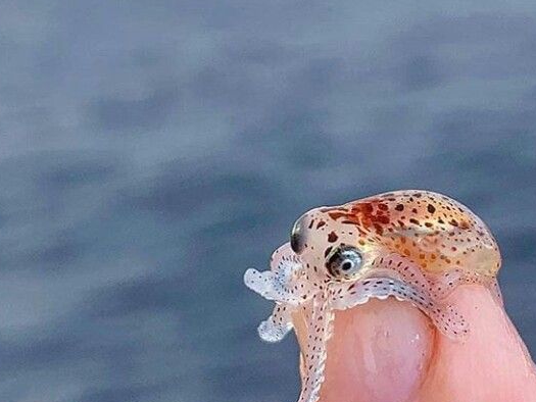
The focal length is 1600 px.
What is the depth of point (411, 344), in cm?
14.1
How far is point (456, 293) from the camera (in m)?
0.145
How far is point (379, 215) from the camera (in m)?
0.142
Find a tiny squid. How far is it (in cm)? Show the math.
Pixel: (371, 269)
Endpoints: (258, 329), (481, 220)
Span in the image = √((481 - 258)² + (329 - 220)²) = 248 px
Actual span ≈ 2.2 cm
Distance from the camera = focal length · actual span / span in the image = 1600 · 2.2 / 248 = 14.2 cm
